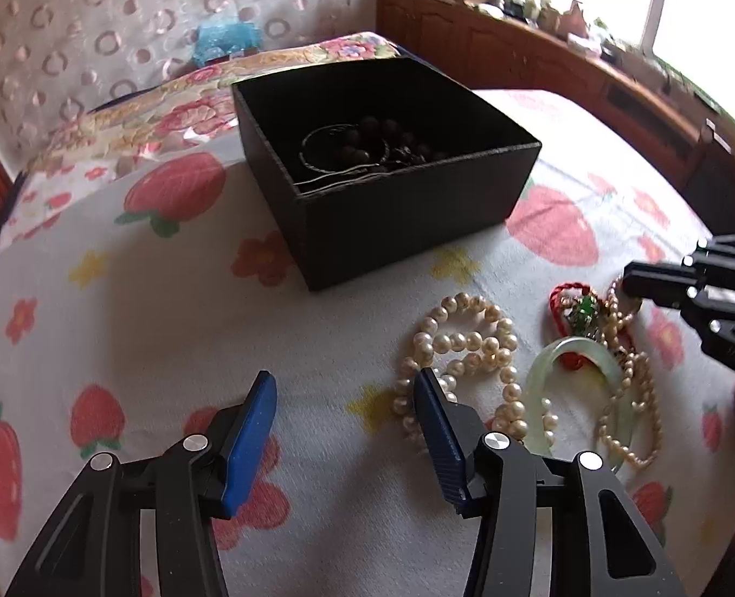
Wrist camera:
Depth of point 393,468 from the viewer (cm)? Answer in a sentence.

Point 393,468 sits about 11.2 cm away.

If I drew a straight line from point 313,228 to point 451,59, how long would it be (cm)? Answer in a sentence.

My estimate is 180.0 cm.

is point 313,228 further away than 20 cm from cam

no

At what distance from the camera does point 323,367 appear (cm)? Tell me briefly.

About 13.1 cm from the camera.

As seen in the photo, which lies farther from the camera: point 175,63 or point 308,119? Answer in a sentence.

I think point 175,63.

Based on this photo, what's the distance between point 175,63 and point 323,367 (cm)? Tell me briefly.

Approximately 199.9 cm.

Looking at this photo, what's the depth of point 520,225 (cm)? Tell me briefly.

Estimated at 18.5 cm.

